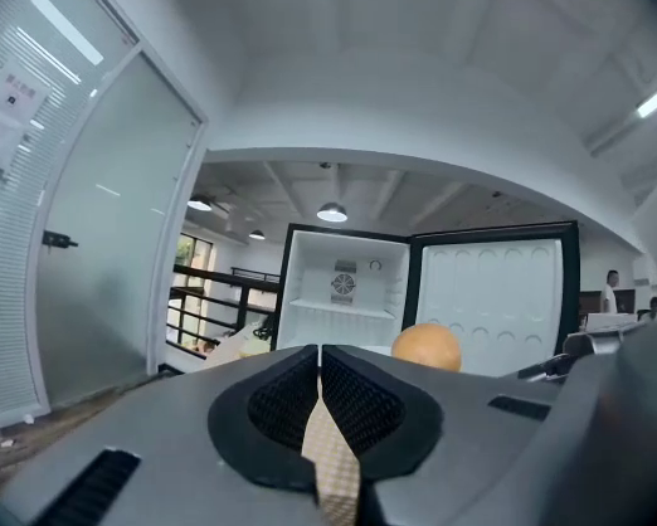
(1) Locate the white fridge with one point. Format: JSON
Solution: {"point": [349, 297]}
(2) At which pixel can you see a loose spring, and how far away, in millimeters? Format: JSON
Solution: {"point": null, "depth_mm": null}
